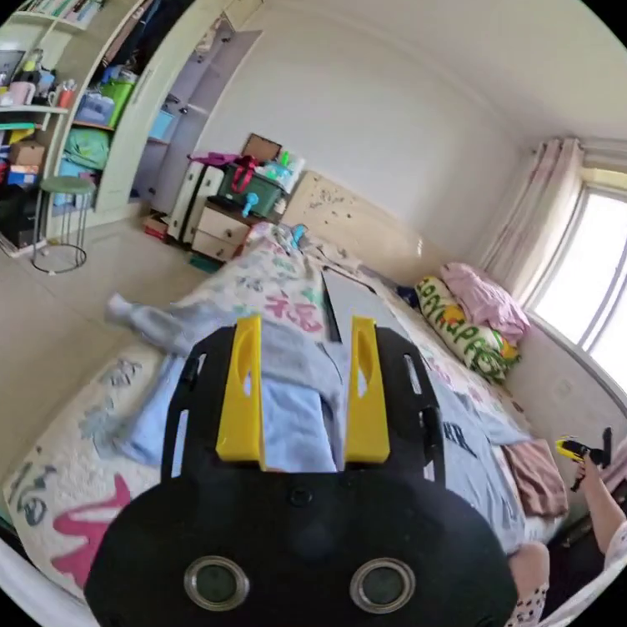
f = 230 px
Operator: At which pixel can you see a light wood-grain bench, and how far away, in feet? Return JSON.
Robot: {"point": null, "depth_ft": null}
